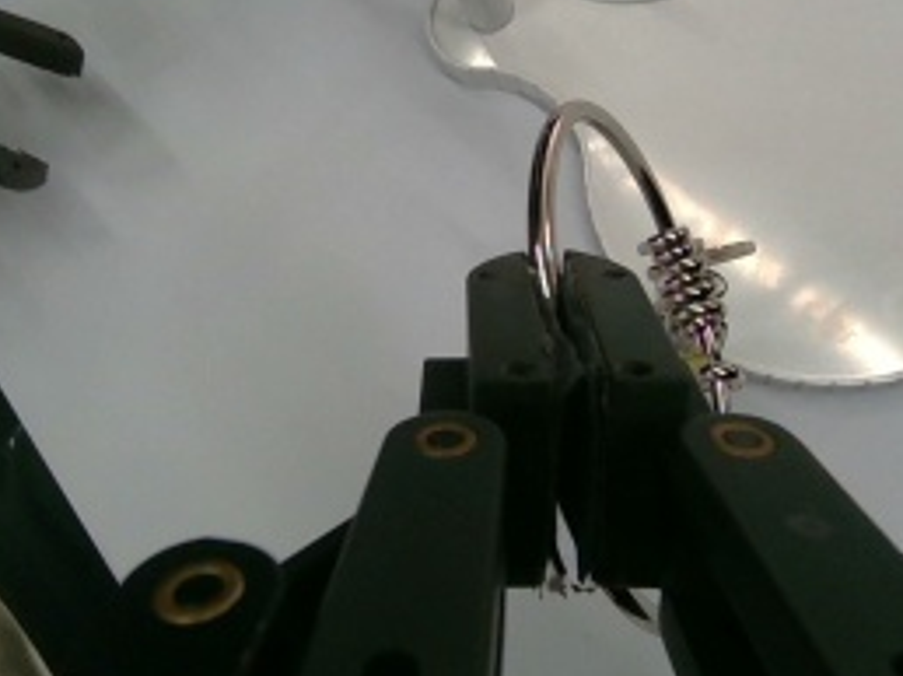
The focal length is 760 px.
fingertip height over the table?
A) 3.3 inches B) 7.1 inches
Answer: B
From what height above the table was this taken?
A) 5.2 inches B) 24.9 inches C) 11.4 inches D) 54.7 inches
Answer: C
